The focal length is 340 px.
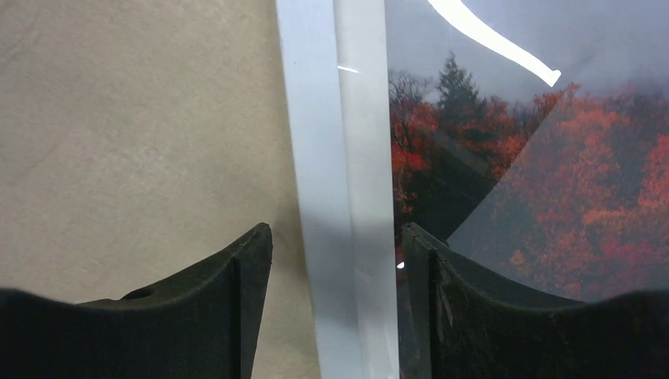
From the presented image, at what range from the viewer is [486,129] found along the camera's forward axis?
0.154 m

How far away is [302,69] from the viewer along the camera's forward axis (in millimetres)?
135

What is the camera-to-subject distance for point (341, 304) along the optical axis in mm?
173

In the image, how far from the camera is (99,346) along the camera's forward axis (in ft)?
0.156

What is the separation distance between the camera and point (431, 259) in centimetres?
10.3

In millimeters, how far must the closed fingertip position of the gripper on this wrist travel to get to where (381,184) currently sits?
29

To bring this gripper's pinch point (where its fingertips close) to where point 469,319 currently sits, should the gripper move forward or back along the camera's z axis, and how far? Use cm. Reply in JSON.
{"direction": "back", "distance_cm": 7.7}

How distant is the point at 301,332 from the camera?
0.176 m

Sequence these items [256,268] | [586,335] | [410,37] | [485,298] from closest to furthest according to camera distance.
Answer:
[586,335]
[485,298]
[256,268]
[410,37]

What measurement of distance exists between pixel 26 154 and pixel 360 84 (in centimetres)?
14.4

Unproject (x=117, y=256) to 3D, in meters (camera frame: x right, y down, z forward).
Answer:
(-0.104, 0.028, 0.158)

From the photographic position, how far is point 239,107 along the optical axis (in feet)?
0.472

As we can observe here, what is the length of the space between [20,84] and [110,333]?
0.472 ft

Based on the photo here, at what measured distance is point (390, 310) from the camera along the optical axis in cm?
17.7

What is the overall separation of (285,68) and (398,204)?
77 millimetres

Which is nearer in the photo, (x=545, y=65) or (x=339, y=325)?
(x=545, y=65)

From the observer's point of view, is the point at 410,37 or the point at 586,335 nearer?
the point at 586,335

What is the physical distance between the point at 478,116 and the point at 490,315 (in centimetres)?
11.1

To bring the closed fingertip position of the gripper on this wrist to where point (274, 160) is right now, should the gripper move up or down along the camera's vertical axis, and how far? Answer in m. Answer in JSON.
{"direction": "up", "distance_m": 0.030}

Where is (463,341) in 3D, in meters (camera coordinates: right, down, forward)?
(0.027, 0.033, 0.076)

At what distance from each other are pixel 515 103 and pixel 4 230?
234 millimetres

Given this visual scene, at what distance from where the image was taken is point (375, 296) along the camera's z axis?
0.570 feet

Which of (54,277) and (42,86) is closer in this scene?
(42,86)

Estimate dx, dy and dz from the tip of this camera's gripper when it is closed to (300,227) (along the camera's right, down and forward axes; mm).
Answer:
(-17, 0, 11)

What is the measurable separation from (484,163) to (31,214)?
20.4cm

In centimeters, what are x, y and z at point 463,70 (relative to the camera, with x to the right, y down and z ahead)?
(5.2, -5.3, 14.6)

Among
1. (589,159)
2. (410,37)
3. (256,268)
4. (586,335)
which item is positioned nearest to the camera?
(586,335)
